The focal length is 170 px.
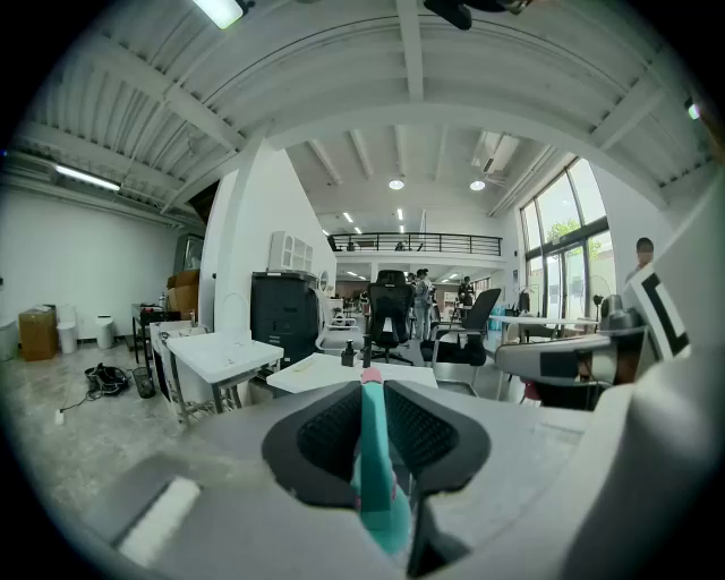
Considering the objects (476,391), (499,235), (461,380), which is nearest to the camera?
(476,391)

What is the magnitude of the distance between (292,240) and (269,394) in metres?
2.495

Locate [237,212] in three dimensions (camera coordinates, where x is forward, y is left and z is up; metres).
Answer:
(1.146, 1.075, 0.679)

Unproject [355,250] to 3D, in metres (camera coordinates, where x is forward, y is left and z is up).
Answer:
(6.846, 0.462, 1.750)

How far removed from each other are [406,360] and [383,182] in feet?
21.771

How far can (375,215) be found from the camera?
700.2 cm

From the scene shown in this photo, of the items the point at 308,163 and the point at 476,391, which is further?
the point at 308,163

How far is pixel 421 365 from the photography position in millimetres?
2055

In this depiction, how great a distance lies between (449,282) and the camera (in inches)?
252.54

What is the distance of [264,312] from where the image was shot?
137.9 cm

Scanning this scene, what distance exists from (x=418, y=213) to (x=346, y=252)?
3.364m

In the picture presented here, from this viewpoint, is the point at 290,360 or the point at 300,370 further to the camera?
the point at 290,360

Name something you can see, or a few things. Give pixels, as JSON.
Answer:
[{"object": "bottle", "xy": [375, 465]}]

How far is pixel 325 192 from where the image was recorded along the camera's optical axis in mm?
6592

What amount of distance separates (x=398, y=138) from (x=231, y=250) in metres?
5.330

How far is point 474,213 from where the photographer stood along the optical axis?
5.470 meters

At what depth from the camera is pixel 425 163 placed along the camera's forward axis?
4.801 meters

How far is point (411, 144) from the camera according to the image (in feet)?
13.546
